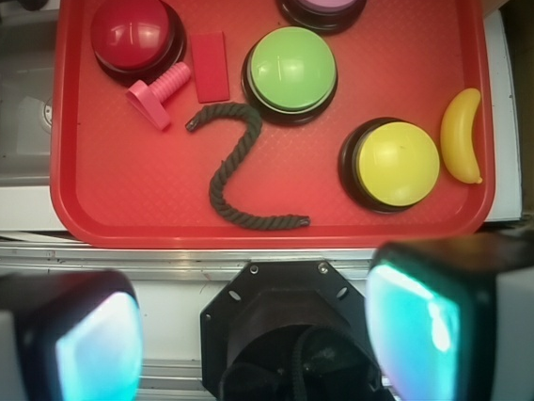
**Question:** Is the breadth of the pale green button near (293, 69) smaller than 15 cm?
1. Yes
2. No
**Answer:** 1.

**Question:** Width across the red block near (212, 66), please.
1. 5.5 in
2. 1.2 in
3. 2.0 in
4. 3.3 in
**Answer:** 2.

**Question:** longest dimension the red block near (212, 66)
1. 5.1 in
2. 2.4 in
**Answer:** 2.

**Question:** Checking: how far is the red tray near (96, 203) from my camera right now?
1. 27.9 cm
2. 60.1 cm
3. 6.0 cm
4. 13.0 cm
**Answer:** 1.

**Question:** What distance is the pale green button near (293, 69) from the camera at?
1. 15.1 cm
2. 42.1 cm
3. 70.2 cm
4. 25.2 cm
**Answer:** 4.

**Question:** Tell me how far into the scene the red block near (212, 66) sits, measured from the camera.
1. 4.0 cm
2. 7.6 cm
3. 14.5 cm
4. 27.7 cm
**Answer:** 4.

